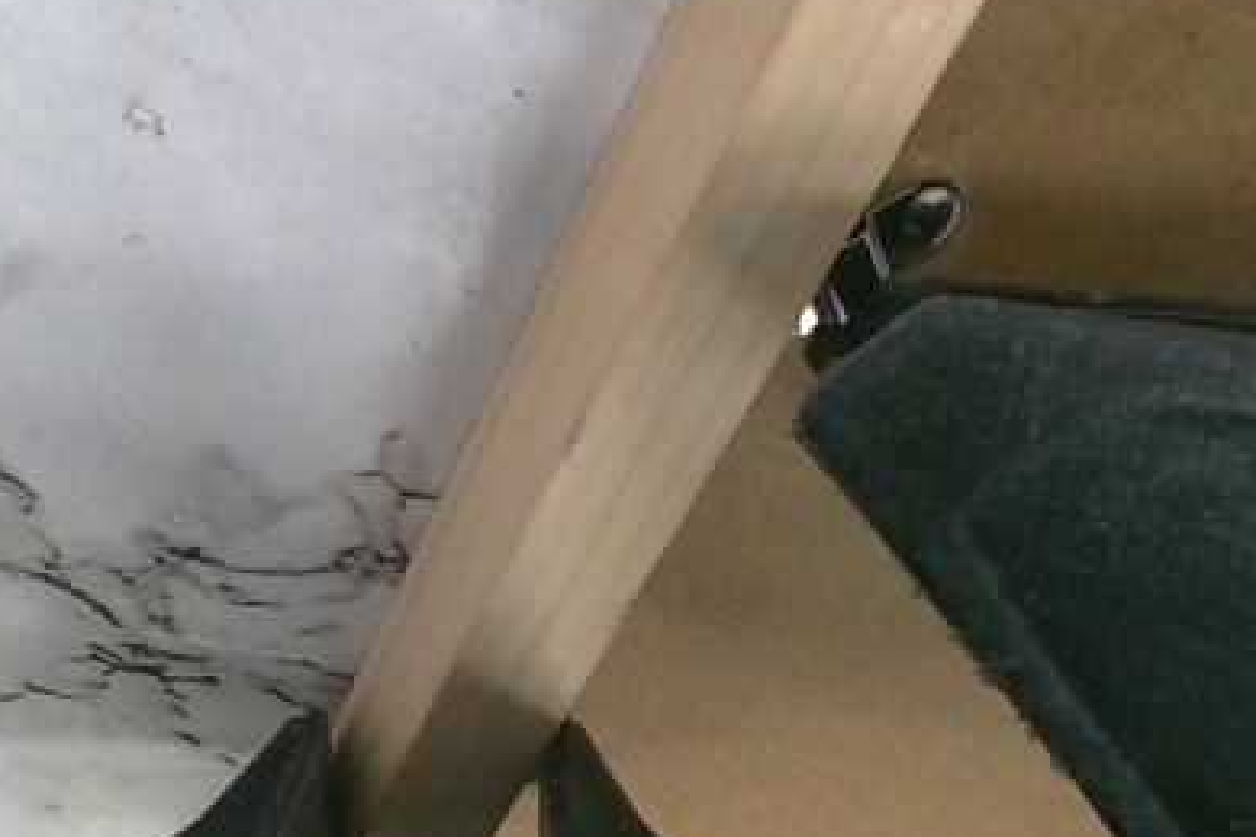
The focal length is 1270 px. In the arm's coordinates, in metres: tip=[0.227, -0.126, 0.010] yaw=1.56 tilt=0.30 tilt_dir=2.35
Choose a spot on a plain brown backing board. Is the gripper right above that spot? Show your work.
Plain brown backing board: pixel (1231, 88)
Going straight down, the gripper lands at: (436, 748)
Gap right in the image ≈ 0.076 m
Gap up in the image ≈ 0.072 m
Image right, in the arm's axes = (cos(yaw), sin(yaw)) = (cos(1.56), sin(1.56)) = (0.011, 1.000)
Image up, in the arm's axes = (-sin(yaw), cos(yaw)) = (-1.000, 0.011)
Move = gap right × image right + gap up × image up = 0.076 × (0.011, 1.000) + 0.072 × (-1.000, 0.011) = (-0.071, 0.077) m
Target = tip + move = (0.227, -0.126) + (-0.071, 0.077) = (0.156, -0.049) m
Length of the move = √((-0.071)² + 0.077²) = 0.105 m
Lined up (within 0.02 m)? 0.105 ≥ 0.02, so no
